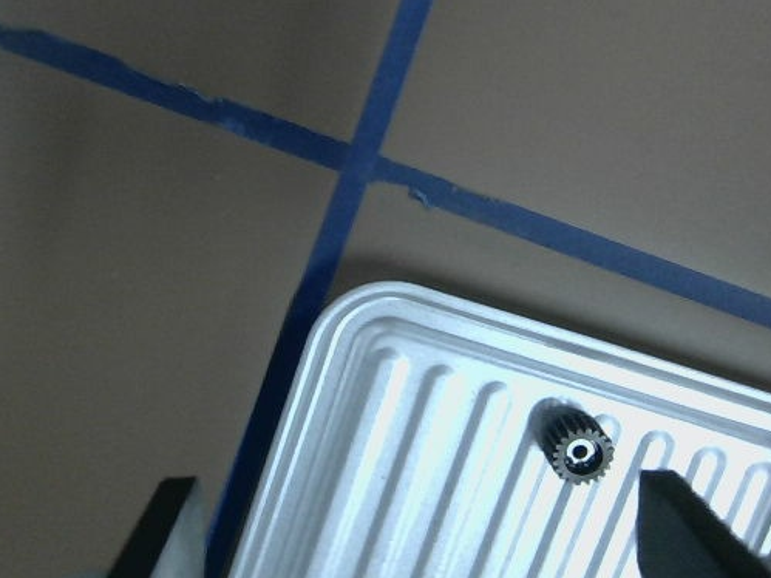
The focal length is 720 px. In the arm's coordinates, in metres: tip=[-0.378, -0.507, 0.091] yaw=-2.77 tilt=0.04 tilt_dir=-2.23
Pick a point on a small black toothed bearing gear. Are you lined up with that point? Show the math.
Small black toothed bearing gear: at (577, 447)
Where the gripper would land: (388, 376)
Error right in the image ≈ 0.063 m
Error up in the image ≈ -0.025 m
Image right, in the arm's axes = (cos(yaw), sin(yaw)) = (cos(-2.77), sin(-2.77)) = (-0.932, -0.363)
Image up, in the arm's axes = (-sin(yaw), cos(yaw)) = (0.363, -0.932)
Move = error right · image right + error up · image up = 0.063 · (-0.932, -0.363) + (-0.025) · (0.363, -0.932) = (-0.068, 0.000) m
New position = tip + move = (-0.378, -0.507) + (-0.068, 0.000) = (-0.446, -0.507) m
Distance to move = √((-0.068)² + 0.000²) = 0.068 m
Lined up (within 0.02 m)? 0.068 ≥ 0.02, so no
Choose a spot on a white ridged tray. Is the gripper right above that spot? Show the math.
White ridged tray: at (408, 487)
Where the gripper would land: (388, 376)
Error right in the image ≈ 0.006 m
Error up in the image ≈ -0.041 m
Image right, in the arm's axes = (cos(yaw), sin(yaw)) = (cos(-2.77), sin(-2.77)) = (-0.932, -0.363)
Image up, in the arm's axes = (-sin(yaw), cos(yaw)) = (0.363, -0.932)
Move = error right · image right + error up · image up = 0.006 · (-0.932, -0.363) + (-0.041) · (0.363, -0.932) = (-0.020, 0.036) m
New position = tip + move = (-0.378, -0.507) + (-0.020, 0.036) = (-0.398, -0.471) m
Distance to move = √((-0.020)² + 0.036²) = 0.041 m
Lined up (within 0.02 m)? 0.041 ≥ 0.02, so no
